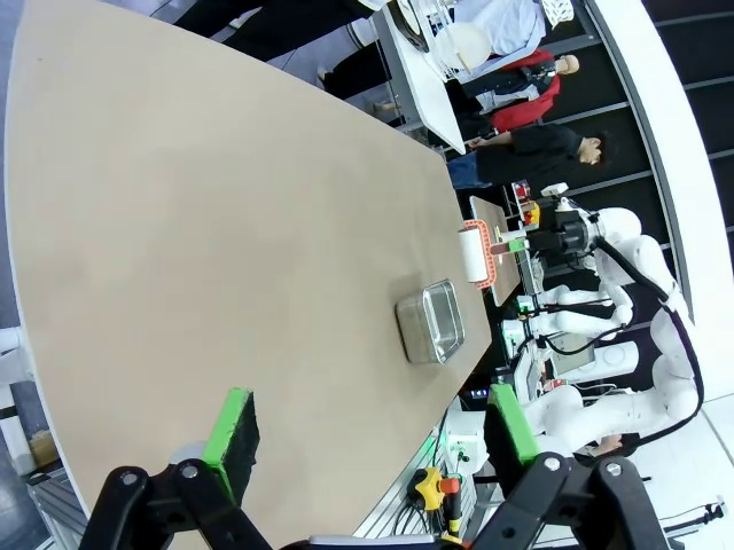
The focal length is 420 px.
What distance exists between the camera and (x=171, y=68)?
13.56 inches

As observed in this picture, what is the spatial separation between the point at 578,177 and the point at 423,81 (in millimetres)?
3766

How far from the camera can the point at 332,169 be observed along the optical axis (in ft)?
1.933

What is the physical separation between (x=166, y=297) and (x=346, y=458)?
0.926ft

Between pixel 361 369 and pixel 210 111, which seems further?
pixel 361 369

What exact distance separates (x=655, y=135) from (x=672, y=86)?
667 millimetres

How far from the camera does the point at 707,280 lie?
346.8 centimetres

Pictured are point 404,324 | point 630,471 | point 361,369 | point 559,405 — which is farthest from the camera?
point 559,405

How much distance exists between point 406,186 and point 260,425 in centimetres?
62.7

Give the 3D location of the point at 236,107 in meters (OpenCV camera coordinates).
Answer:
(-0.145, -0.195, 0.425)

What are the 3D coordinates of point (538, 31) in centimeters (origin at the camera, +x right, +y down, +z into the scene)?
(104.7, -151.8, 206.3)

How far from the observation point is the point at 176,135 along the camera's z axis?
34.0cm

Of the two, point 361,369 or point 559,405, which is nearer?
point 361,369

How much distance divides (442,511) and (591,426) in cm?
43.4

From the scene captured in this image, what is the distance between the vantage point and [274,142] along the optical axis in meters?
0.476

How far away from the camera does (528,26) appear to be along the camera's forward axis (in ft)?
6.717

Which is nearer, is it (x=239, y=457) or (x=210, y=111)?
(x=239, y=457)

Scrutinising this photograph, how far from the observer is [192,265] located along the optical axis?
331 millimetres

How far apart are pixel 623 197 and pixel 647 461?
9.479 feet

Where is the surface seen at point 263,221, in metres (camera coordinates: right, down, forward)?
(-0.109, -0.063, 0.429)

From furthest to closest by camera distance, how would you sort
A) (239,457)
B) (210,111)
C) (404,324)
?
(404,324) → (210,111) → (239,457)

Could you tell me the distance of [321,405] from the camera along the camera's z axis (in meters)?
0.443

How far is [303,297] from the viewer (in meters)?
0.461
